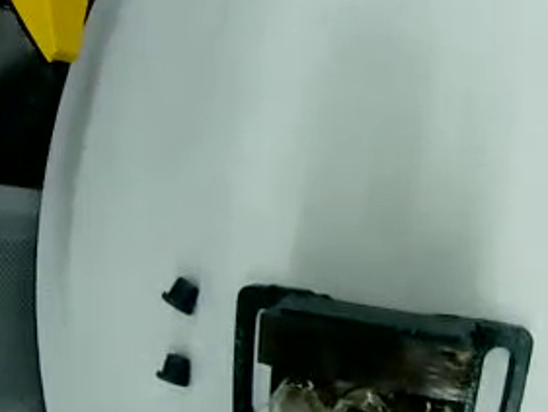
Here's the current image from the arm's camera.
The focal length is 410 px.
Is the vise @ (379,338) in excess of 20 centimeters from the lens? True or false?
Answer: False
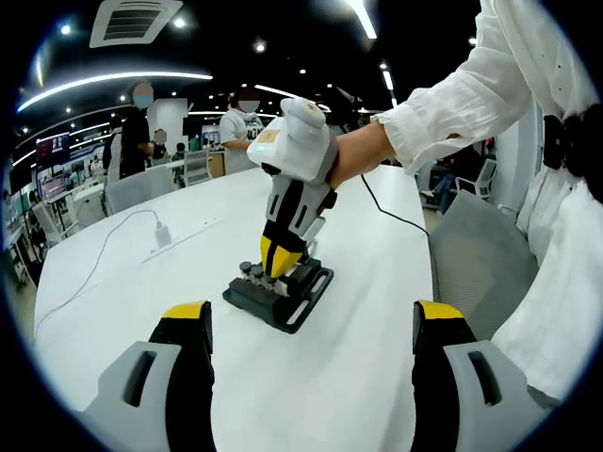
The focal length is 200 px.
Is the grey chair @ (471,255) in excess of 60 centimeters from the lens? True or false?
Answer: False
